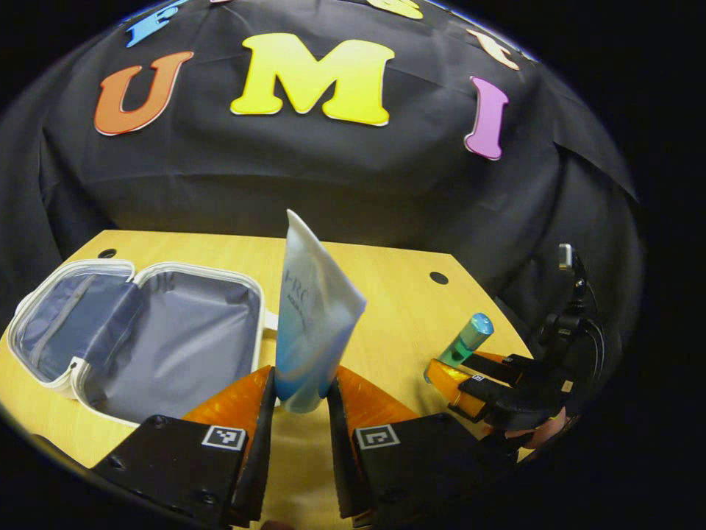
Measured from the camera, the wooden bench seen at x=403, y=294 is 478 mm away.
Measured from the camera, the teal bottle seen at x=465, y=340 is 210 mm away.
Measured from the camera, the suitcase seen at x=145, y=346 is 201 mm away.
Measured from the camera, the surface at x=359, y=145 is 450 mm away.
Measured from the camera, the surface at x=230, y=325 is 294 mm away.
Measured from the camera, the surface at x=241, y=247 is 495 mm away.
